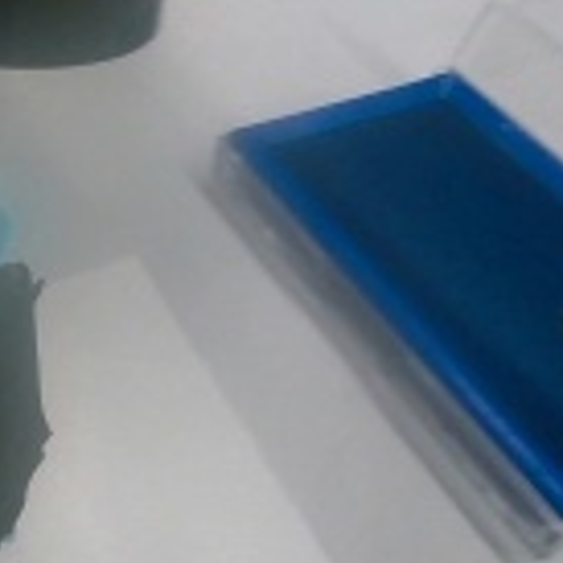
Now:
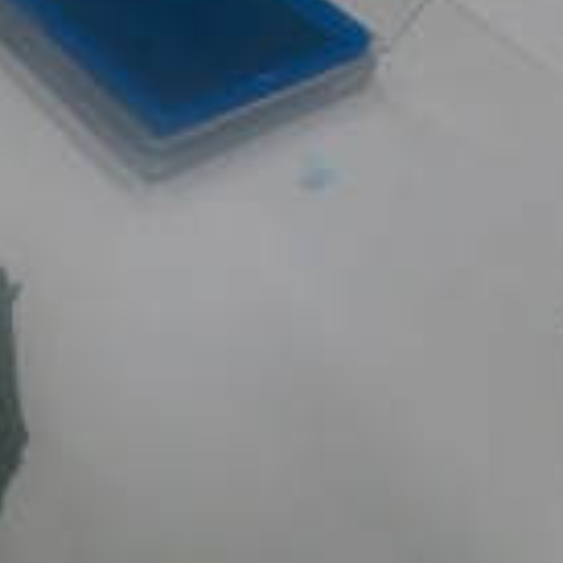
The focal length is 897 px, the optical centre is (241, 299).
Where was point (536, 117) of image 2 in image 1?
out of view
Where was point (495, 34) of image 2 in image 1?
out of view
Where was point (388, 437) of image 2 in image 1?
out of view
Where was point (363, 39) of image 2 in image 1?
out of view
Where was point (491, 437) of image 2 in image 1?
out of view
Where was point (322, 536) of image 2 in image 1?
out of view
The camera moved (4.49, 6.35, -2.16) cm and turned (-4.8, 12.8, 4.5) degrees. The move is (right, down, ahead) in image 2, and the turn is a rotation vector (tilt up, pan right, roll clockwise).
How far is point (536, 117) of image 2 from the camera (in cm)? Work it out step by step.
In image 1: out of view, so can't triangulate
Depth ≈ 28.4 cm
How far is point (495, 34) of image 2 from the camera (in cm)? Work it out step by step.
In image 1: out of view, so can't triangulate
Depth ≈ 31.0 cm
